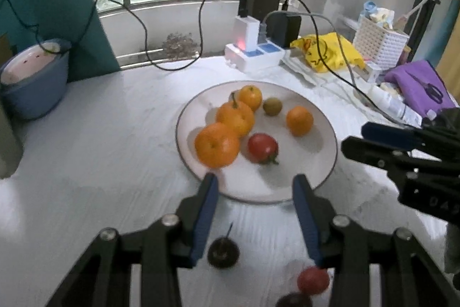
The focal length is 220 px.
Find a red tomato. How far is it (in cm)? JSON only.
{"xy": [263, 148], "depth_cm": 21.3}
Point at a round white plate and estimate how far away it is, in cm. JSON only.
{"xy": [322, 128], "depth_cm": 25.5}
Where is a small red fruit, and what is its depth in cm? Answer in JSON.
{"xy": [313, 280], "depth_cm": 13.2}
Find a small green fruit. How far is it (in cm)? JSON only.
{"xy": [273, 105], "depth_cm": 27.4}
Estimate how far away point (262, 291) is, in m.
0.140
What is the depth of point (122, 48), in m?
1.452
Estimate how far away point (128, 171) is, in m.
0.198
